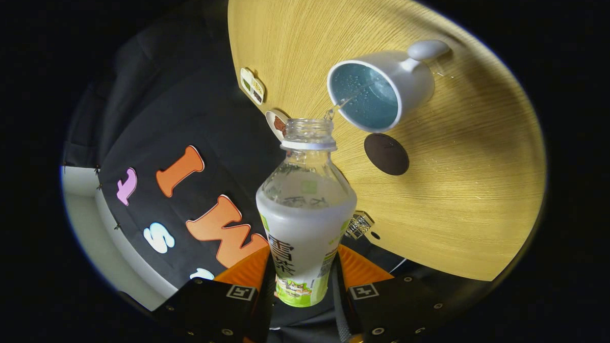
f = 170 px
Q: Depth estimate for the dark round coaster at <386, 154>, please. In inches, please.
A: 12.6 in.
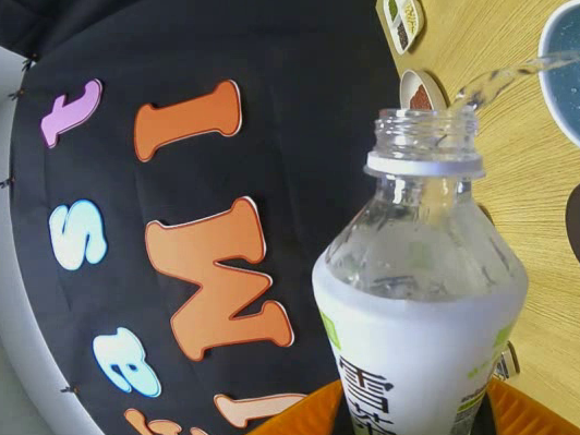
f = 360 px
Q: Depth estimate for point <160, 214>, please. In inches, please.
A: 32.9 in.
